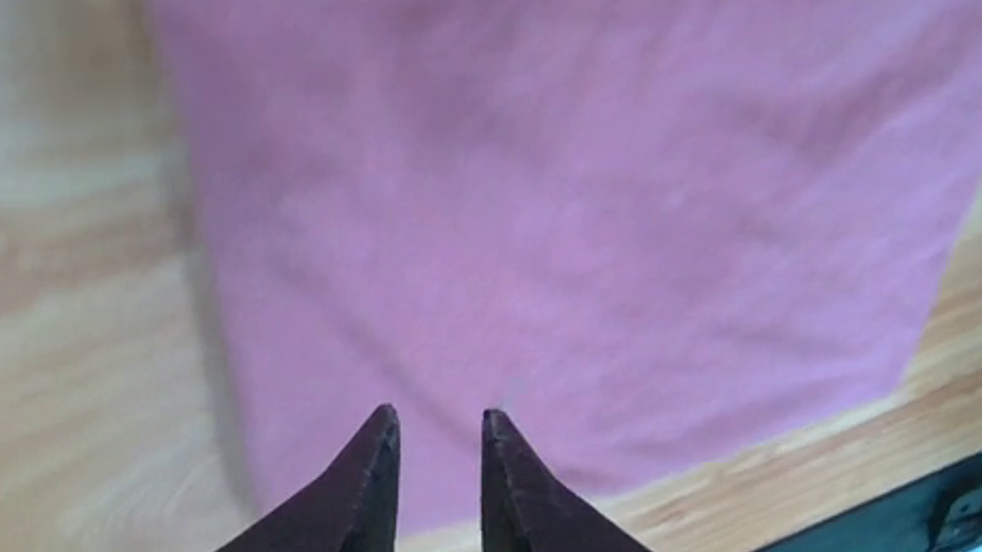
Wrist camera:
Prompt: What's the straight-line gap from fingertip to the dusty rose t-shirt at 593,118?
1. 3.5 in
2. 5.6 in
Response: 1.

